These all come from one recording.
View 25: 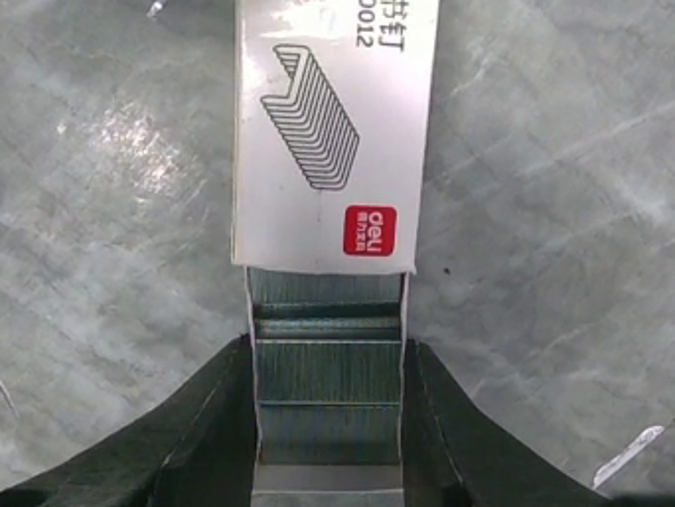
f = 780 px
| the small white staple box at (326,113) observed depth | 125 mm |
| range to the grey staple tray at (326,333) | 146 mm |
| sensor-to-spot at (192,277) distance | 149 mm |
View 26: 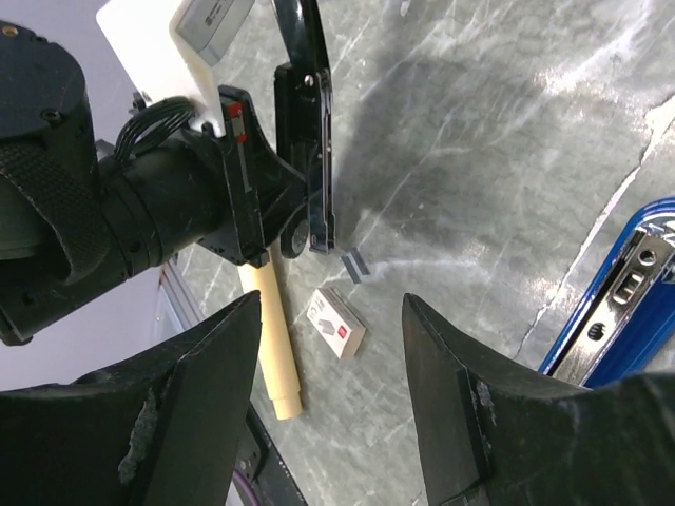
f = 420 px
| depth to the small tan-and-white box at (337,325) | 327 mm |
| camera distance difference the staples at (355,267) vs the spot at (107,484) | 272 mm |
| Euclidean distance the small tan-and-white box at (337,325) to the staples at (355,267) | 48 mm |
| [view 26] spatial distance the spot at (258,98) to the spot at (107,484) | 429 mm |
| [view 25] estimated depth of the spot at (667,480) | 156 mm |
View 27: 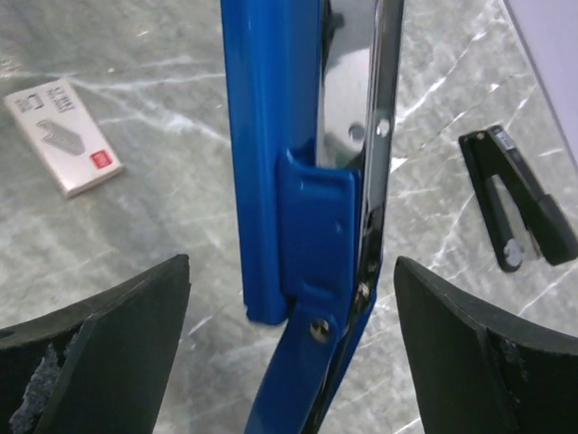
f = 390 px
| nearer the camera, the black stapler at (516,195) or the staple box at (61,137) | the staple box |
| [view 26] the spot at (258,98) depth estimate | 438 mm |
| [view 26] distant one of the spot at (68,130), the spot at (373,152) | the spot at (373,152) |
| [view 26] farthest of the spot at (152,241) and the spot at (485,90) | the spot at (485,90) |
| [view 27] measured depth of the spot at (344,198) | 92 mm |
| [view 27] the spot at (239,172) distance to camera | 98 mm |
